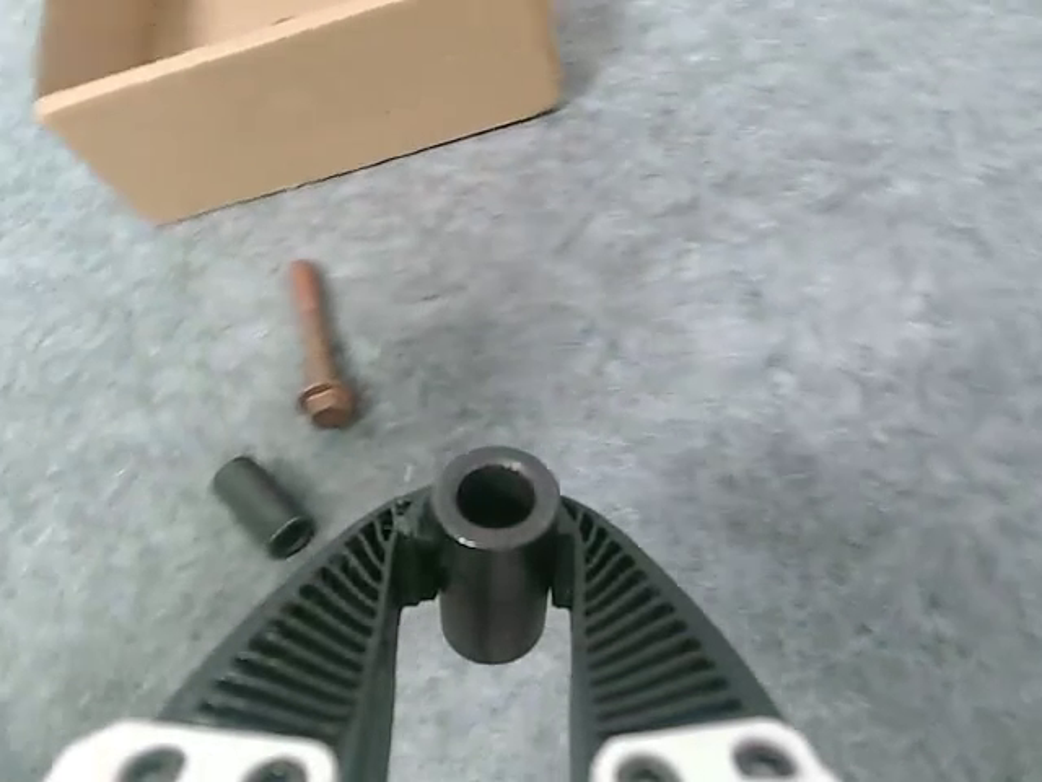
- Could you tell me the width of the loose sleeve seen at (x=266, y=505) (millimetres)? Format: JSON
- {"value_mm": 18}
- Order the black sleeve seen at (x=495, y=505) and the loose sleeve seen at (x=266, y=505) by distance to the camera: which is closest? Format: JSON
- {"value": "black sleeve"}
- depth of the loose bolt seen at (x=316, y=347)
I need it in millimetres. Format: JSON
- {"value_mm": 265}
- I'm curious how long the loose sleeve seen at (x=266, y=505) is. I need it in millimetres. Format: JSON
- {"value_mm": 38}
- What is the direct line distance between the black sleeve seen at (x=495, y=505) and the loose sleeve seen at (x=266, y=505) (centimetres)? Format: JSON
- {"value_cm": 14.6}
